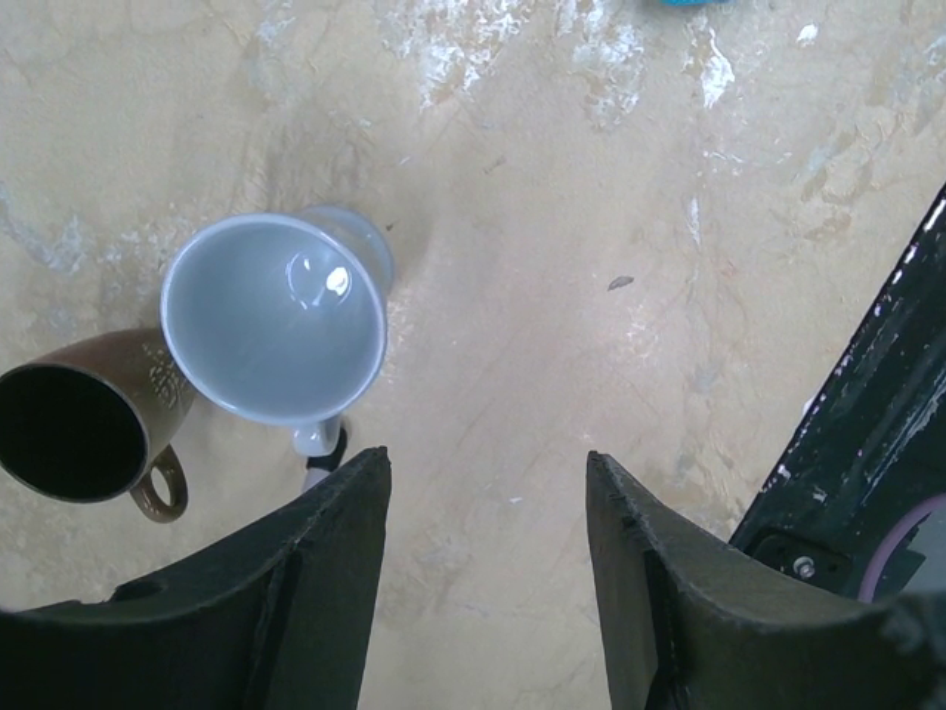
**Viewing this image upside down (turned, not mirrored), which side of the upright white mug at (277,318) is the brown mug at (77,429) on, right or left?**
right

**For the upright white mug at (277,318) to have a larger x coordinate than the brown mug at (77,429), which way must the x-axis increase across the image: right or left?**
right

